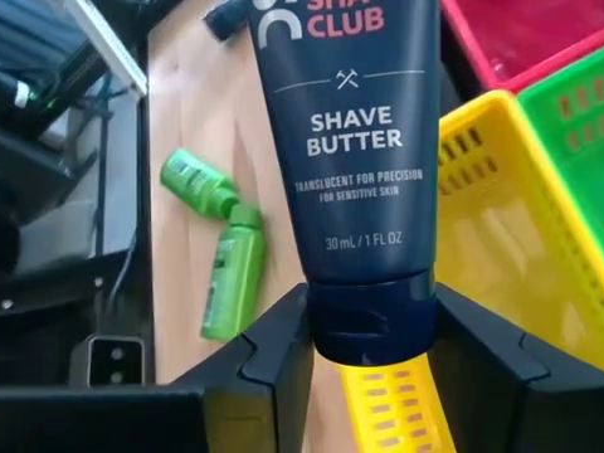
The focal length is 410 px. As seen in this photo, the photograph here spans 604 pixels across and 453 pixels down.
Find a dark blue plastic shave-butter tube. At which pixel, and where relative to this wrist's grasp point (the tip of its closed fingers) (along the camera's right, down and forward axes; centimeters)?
[346, 139], offset (-1.1, -3.5, -3.1)

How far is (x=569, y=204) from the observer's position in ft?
0.465

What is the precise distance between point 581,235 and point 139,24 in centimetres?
55.8

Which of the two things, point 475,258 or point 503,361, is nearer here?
point 503,361

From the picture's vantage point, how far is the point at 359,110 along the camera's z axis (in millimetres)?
76

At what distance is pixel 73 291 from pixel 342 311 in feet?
1.494

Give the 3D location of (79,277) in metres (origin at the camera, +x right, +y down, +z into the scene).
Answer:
(-0.241, 0.056, 0.464)

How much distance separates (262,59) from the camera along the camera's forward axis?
8.1cm

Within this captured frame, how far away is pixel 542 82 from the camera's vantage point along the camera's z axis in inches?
6.44

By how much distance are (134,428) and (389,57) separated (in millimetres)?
69

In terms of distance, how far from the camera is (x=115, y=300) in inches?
14.20

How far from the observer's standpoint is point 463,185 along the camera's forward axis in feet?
0.712

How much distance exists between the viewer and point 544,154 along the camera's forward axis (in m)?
0.152

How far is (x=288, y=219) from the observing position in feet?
1.001

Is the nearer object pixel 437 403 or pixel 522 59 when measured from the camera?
pixel 437 403

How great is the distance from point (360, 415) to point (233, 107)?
0.980 feet

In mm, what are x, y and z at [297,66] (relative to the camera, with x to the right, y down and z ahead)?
(-1, -30, 77)
